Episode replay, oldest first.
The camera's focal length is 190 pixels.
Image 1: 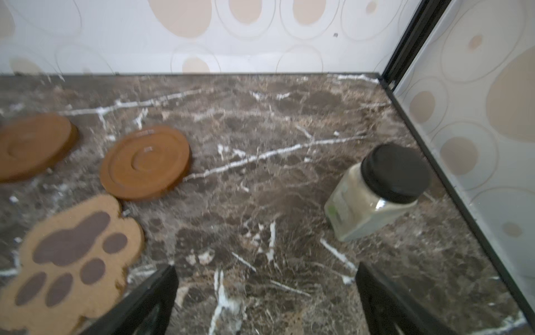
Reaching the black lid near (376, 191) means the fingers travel 7.9 cm to the right, 1.3 cm up and 4.9 cm forward.
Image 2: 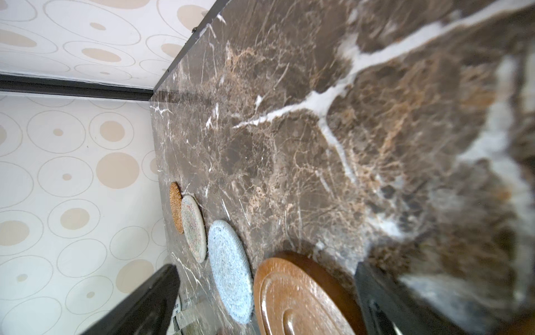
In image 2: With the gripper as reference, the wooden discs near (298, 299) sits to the right.
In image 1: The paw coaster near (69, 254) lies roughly 21.9 cm from the fingertips.
